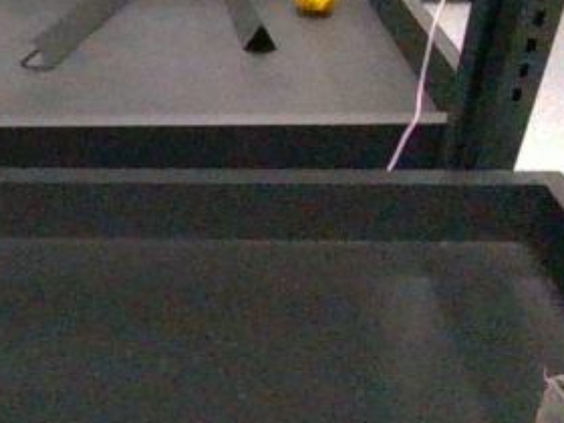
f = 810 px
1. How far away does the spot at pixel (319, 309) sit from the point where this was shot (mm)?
768
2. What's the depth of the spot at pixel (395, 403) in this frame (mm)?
675
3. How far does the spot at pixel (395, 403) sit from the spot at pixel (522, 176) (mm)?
314
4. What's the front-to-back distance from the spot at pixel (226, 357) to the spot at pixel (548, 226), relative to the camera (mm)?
143
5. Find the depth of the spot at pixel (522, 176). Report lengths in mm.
872
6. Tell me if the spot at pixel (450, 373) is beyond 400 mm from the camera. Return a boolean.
true
